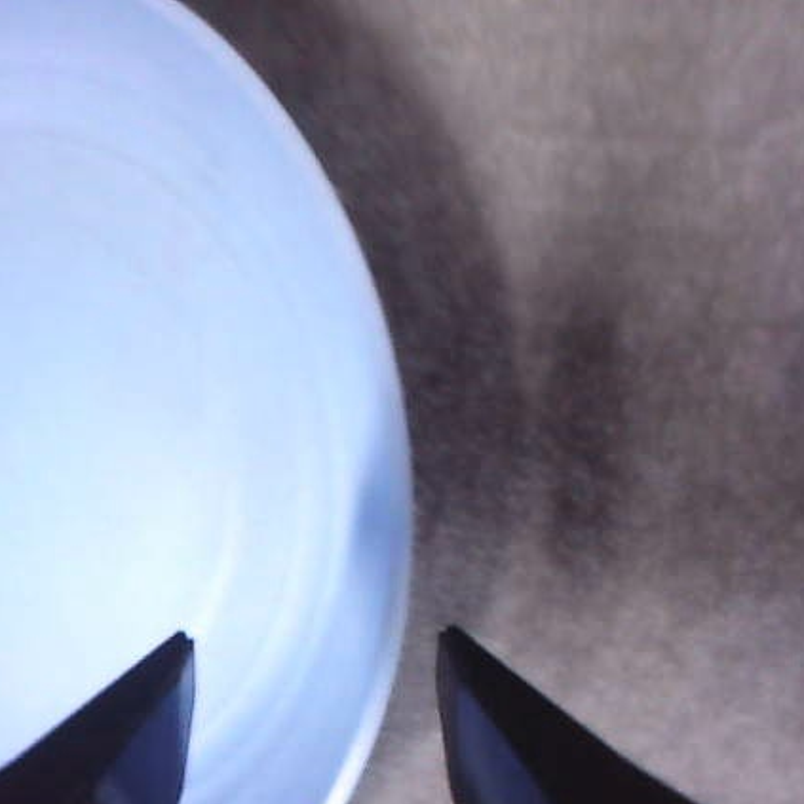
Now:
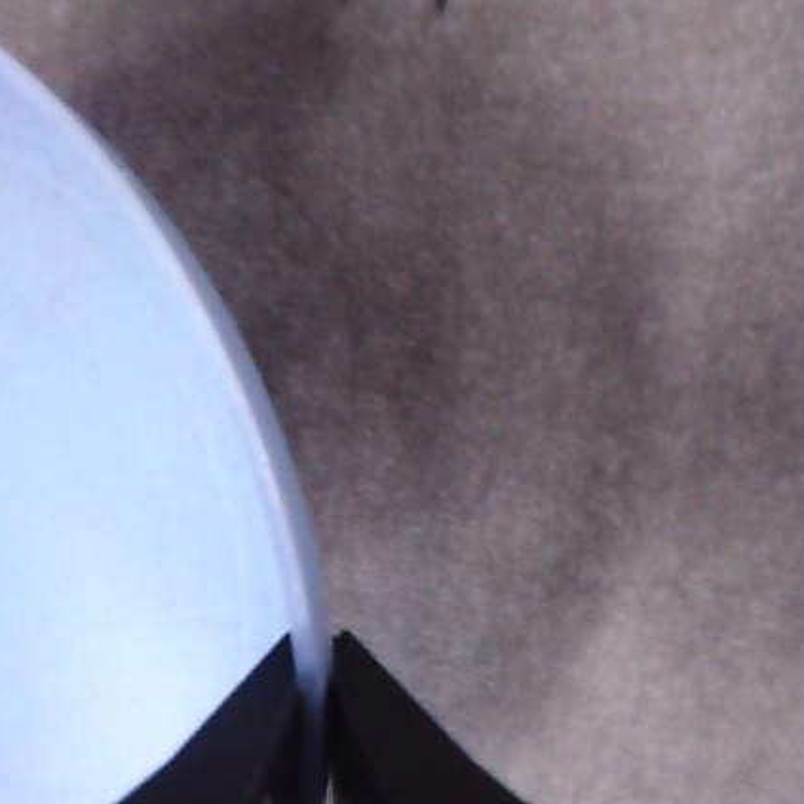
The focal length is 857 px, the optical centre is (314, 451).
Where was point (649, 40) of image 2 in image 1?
out of view
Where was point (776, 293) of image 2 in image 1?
[796, 280]
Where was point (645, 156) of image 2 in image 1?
[625, 98]
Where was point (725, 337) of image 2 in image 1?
[729, 337]
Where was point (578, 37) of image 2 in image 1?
out of view
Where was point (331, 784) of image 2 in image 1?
on the gripper
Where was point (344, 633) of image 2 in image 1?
on the gripper
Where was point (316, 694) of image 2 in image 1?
on the gripper
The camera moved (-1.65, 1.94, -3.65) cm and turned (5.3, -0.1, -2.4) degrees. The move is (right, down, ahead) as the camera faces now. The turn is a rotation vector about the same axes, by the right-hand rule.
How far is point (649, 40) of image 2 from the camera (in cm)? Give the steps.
Same point in image 1: out of view, so can't triangulate
Depth ≈ 17.1 cm
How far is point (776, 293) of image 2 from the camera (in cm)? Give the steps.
Same point in image 1: (796, 280)
Lens distortion: small
Without the rotation = (796, 280) rotated by (-5.3, 0.1, 2.4) degrees = (797, 381)
Disparity in y = 381 - 293 = 88 px
Pixels from centre = 381 - 451 = -70 px
Depth = (focal length × move down - pixels from centre × move ahead) / disparity = (857 × 1.94 - (-70) × (-3.65)) / 88 = (1662.58 - 255.5) / 88 = 1407.08 / 88 = 16.0 cm
